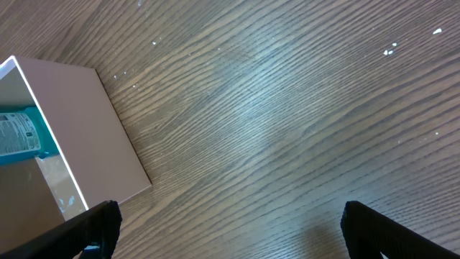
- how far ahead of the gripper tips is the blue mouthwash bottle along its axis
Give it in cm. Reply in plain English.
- The blue mouthwash bottle: 19.6 centimeters.
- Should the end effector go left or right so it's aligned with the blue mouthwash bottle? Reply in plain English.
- Confirmed: left.
